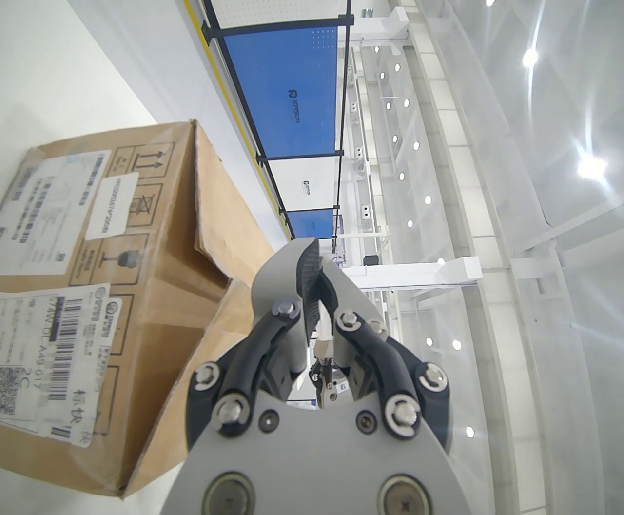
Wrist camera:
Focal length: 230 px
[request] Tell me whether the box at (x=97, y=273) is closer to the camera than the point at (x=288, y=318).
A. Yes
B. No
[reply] B
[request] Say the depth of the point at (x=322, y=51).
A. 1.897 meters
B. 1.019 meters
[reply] A
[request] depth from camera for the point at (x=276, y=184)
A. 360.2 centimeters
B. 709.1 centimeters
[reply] A
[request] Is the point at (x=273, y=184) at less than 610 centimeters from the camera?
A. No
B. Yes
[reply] B
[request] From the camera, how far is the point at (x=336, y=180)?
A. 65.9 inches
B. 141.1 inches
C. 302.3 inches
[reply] B
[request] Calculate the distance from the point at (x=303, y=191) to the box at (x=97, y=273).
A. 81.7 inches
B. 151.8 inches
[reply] B
